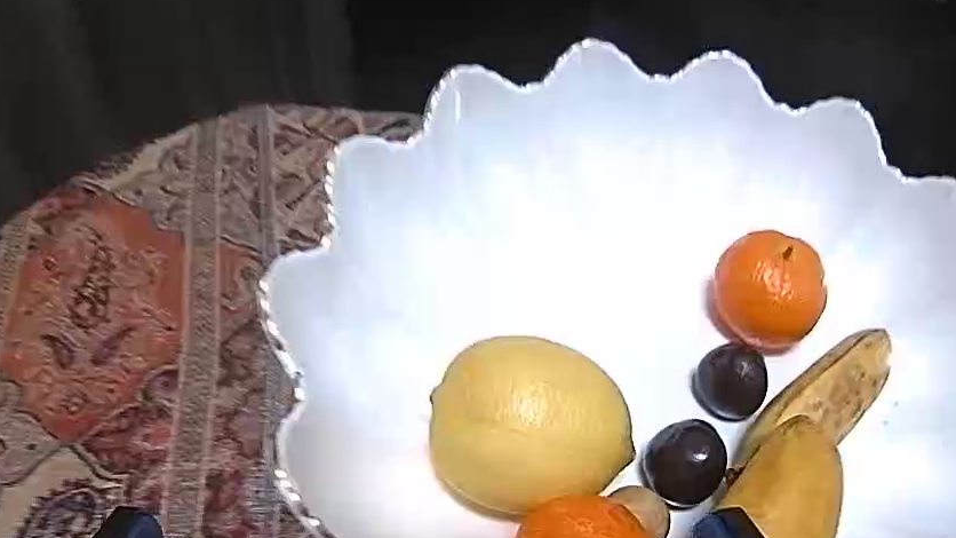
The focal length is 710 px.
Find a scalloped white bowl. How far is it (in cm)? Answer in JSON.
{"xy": [572, 207], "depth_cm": 28.7}
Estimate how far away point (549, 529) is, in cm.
18.0
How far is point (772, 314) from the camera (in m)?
0.243
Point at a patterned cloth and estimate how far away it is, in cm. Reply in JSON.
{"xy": [89, 366], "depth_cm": 27.0}
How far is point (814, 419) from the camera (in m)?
0.214
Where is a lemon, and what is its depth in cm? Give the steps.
Position in the image: (527, 424)
Opposite edges: (430, 425), (630, 425)
Apparent size = 630 − 430 = 200 px
True size ≈ 6.0 cm
Depth = focal length × true size / apparent size = 710 × 6.0 / 200 = 21.3 cm
